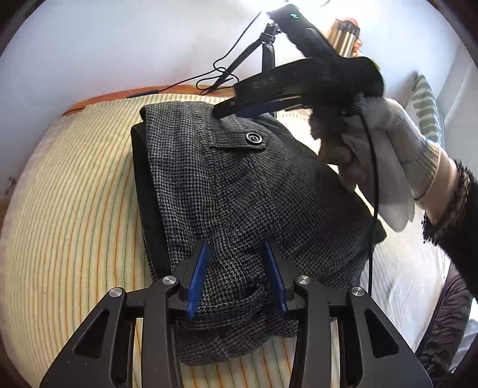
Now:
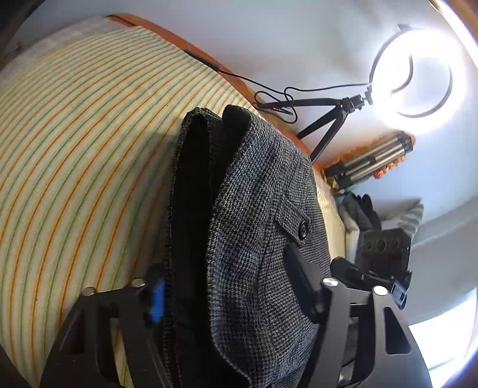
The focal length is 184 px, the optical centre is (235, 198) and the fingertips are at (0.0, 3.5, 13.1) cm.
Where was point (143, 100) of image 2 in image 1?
[113, 142]
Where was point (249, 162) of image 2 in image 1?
[161, 128]
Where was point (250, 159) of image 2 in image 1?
[161, 126]
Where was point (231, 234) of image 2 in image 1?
[172, 169]
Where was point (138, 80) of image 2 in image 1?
[105, 135]
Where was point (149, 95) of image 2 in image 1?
[116, 137]
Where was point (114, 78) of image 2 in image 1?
[90, 143]
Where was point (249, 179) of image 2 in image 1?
[168, 135]
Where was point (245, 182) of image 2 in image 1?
[166, 138]
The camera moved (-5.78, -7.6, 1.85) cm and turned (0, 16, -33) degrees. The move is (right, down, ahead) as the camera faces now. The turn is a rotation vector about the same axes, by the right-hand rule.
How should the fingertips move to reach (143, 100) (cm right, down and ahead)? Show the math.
In image 1: (113, 142)
Lens distortion: too large to triangulate
Depth ≈ 13.4 cm
Right of the camera ≈ -8.4 cm
Down from the camera ≈ -8.9 cm
Offset = (right, down, depth) - fingertips = (-8.4, -8.9, 13.4) - (0.0, 3.5, 13.1) = (-8.4, -12.4, 0.3) cm
Between the fingers? no
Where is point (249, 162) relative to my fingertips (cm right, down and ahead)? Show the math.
In image 1: (161, 128)
Lens distortion: too large to triangulate
Depth ≈ 11.3 cm
Right of the camera = (x - centre x) * depth / focal length = (249 - 235) * 11.3 / 184 = 0.9 cm
Down from the camera = (y - centre y) * depth / focal length = (162 - 198) * 11.3 / 184 = -2.2 cm
Offset = (right, down, depth) - fingertips = (0.9, -2.2, 11.3) - (0.0, 3.5, 13.1) = (0.9, -5.7, -1.8) cm
Between the fingers? no
